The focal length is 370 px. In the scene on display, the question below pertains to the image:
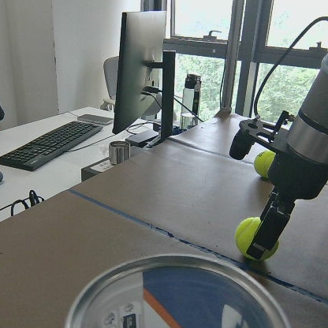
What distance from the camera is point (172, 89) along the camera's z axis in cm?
120.9

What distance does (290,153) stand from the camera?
0.469 m

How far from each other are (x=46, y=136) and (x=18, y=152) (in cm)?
17.1

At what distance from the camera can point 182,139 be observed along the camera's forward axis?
3.650ft

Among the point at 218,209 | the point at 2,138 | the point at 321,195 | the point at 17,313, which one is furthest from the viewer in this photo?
the point at 2,138

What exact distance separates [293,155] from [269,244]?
0.151m

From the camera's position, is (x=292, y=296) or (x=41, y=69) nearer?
(x=292, y=296)

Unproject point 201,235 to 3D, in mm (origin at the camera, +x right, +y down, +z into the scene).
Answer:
(66, 127, 651)

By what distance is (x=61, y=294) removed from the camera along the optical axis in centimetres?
49.9

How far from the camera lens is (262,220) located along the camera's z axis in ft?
1.771

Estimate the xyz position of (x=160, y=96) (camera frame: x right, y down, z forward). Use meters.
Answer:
(-0.013, -0.229, 1.250)

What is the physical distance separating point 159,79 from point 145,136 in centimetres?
20.8

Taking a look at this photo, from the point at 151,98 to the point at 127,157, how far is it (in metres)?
0.371

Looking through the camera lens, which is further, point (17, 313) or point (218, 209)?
point (218, 209)

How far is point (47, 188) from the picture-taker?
97.6cm

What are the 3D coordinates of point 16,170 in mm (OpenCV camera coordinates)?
(-440, 20, 1070)

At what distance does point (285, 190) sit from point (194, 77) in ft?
3.043

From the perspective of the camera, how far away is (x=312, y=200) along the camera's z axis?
796 mm

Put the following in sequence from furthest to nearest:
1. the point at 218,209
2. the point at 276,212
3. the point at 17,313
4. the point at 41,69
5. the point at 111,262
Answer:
1. the point at 41,69
2. the point at 218,209
3. the point at 111,262
4. the point at 276,212
5. the point at 17,313

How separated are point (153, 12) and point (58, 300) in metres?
0.921

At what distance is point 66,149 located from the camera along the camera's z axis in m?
1.228

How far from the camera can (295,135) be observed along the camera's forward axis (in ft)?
1.526

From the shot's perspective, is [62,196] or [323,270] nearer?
[323,270]
